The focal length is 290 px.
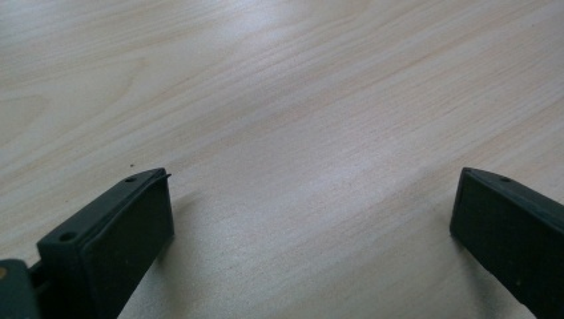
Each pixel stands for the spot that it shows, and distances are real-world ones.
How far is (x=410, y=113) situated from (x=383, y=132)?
16mm

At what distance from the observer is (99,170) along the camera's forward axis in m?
0.111

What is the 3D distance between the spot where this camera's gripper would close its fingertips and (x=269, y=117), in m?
0.030

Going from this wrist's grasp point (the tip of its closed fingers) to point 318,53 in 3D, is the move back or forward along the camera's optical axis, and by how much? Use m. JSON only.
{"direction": "forward", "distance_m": 0.025}

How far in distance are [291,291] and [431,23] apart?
0.477ft

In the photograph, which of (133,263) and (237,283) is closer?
(133,263)

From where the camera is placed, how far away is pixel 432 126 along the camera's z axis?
11.9cm

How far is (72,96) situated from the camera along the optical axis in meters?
0.127

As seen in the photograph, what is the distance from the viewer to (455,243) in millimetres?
98

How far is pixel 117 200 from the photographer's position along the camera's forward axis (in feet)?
0.228

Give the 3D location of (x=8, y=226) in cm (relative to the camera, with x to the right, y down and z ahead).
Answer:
(-9.6, 2.4, 10.1)

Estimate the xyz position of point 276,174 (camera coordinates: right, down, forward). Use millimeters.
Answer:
(-2, 6, 110)

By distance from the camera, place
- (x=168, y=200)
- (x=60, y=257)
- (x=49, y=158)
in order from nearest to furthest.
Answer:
(x=60, y=257) → (x=168, y=200) → (x=49, y=158)

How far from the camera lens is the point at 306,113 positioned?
12.3 cm

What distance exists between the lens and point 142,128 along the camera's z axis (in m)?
0.120

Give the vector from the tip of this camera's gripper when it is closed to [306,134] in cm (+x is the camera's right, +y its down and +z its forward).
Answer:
(0.0, -1.8, 0.4)

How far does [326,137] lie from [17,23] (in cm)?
16.9

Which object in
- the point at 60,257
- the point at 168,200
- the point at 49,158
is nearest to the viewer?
the point at 60,257

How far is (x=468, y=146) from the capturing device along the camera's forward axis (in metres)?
0.115

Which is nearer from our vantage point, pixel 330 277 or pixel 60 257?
pixel 60 257

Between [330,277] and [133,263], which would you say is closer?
[133,263]

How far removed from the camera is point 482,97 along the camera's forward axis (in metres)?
0.126

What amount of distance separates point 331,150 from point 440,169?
4.2 cm

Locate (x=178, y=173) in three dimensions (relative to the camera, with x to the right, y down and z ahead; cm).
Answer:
(-4.0, 0.5, 11.1)

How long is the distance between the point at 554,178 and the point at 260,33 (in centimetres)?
13.8

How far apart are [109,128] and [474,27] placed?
0.180m

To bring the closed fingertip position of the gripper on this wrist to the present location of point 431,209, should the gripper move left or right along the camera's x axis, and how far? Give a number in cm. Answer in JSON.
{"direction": "right", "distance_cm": 4.4}
